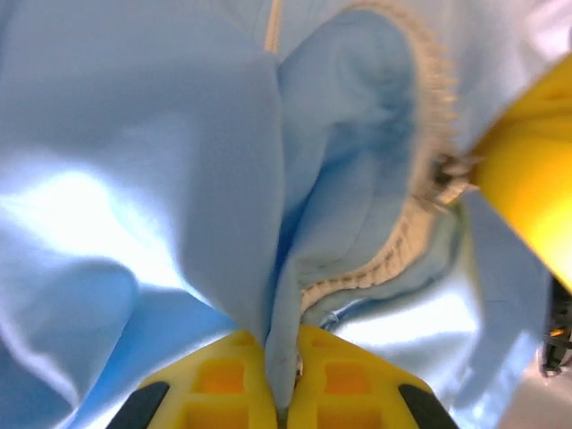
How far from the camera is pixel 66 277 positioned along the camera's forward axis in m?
0.129

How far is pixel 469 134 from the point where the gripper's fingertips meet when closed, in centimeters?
23.5

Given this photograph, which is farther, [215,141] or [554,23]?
[554,23]

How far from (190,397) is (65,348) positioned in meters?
0.097

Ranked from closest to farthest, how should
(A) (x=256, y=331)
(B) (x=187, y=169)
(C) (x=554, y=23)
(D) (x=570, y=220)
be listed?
(D) (x=570, y=220), (A) (x=256, y=331), (B) (x=187, y=169), (C) (x=554, y=23)

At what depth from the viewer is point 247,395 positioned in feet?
0.203

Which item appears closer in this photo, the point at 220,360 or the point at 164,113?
the point at 220,360

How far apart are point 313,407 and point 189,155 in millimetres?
88

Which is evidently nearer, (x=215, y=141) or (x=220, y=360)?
(x=220, y=360)

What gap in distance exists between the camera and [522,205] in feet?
0.222

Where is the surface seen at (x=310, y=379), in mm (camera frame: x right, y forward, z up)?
(6, 67, -31)

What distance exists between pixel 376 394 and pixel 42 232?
0.394ft

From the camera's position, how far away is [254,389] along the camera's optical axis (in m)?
0.063

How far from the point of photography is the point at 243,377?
0.071 metres

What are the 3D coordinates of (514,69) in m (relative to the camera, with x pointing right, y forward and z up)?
(0.176, 0.261, 0.111)

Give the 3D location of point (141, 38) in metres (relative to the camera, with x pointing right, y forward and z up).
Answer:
(-0.050, 0.126, 0.065)

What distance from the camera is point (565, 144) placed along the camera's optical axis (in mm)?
61

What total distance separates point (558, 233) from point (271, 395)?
6.1 cm

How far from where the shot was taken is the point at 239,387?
0.238ft

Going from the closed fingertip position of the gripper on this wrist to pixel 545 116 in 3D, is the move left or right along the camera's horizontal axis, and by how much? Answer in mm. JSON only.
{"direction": "right", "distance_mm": 49}

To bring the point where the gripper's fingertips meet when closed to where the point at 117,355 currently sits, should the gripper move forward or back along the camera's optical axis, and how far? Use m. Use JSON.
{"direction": "forward", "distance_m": 0.048}

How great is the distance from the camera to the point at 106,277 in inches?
5.29

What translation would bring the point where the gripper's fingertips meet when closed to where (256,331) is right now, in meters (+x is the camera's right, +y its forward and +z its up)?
(-0.007, -0.003, 0.005)

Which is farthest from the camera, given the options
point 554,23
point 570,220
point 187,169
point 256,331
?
point 554,23

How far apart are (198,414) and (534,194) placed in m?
0.073

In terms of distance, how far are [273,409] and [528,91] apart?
7.8 cm

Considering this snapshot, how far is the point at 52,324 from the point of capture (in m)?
0.129
